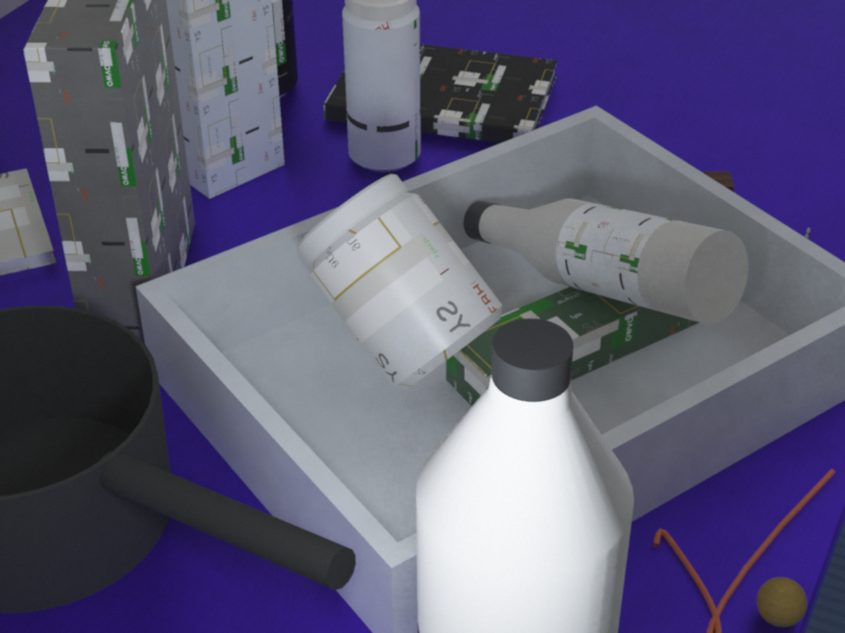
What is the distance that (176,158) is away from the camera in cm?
105.2

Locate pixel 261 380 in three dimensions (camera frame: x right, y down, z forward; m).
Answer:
(-0.111, 0.044, 0.981)

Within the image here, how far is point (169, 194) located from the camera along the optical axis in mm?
1028

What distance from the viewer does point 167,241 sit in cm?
102.4

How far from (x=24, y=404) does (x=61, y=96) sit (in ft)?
0.674

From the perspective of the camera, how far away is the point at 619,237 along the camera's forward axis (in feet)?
3.041

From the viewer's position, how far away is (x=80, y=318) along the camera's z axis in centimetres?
89.6

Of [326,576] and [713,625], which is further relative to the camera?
[713,625]

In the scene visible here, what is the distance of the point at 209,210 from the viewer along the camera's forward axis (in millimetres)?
1147

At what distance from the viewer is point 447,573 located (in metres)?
0.564

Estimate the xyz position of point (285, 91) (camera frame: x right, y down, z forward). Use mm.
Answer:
(-123, -202, 1278)

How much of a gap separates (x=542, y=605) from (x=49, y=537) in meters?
0.348

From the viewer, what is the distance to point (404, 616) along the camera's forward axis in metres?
0.786

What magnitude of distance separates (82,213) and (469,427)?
465mm

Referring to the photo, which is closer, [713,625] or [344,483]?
[713,625]

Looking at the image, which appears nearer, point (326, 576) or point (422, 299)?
point (326, 576)

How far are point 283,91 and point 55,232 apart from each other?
26.2 cm

